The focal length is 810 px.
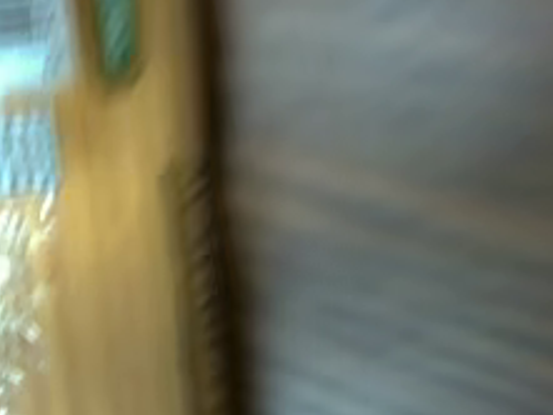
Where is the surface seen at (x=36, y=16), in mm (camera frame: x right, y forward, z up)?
(-35, 117, 28)

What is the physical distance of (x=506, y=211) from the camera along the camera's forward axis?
0.138m

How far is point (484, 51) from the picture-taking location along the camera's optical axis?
132 millimetres

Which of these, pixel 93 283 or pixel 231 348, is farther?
pixel 231 348

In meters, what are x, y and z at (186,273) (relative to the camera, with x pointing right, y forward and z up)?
(-0.016, 0.140, -0.012)

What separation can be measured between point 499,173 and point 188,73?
0.175 ft

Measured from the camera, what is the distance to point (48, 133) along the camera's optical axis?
122mm

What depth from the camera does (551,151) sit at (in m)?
0.133

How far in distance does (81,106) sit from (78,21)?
0.012 m

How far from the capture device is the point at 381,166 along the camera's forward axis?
0.465 feet

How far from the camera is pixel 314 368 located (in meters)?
0.157

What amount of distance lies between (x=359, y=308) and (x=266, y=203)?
2.6 cm

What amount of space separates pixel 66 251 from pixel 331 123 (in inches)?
1.96

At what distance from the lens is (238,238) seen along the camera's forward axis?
15.3cm

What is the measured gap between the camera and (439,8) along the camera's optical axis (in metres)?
0.132

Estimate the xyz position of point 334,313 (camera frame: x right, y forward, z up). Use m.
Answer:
(0.010, 0.152, -0.020)

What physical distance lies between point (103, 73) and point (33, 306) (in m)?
0.039

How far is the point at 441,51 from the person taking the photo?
0.438 feet

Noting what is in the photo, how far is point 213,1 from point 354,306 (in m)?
0.060
